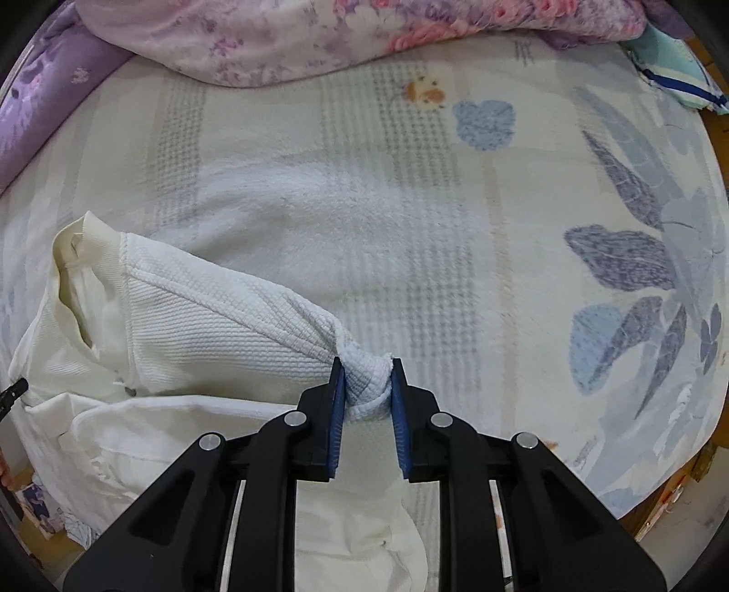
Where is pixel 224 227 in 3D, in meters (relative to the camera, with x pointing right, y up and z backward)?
(-0.111, 0.057, -0.200)

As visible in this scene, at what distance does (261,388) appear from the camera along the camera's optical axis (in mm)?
134

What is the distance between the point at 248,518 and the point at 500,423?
229 mm

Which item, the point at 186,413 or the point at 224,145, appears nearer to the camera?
the point at 186,413

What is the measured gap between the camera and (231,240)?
7.88 inches

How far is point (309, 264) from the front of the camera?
0.20m

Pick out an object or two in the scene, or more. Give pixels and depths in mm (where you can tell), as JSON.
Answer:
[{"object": "pink floral quilt", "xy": [318, 36]}, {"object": "shirt", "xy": [205, 328], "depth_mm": 126}, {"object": "blanket", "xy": [455, 227], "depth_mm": 202}]

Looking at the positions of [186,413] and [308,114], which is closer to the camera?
[186,413]

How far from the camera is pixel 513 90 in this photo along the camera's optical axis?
189mm

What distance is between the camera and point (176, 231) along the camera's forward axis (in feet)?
0.65

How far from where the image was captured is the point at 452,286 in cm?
20.4

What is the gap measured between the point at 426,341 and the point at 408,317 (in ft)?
0.07

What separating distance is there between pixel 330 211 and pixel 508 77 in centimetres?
23.2

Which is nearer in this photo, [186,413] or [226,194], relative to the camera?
[186,413]

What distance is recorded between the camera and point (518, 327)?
20.5 centimetres

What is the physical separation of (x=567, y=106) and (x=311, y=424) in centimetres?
35.7

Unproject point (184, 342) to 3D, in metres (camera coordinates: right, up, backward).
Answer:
(-0.098, -0.024, -0.129)

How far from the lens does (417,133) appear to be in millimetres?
196
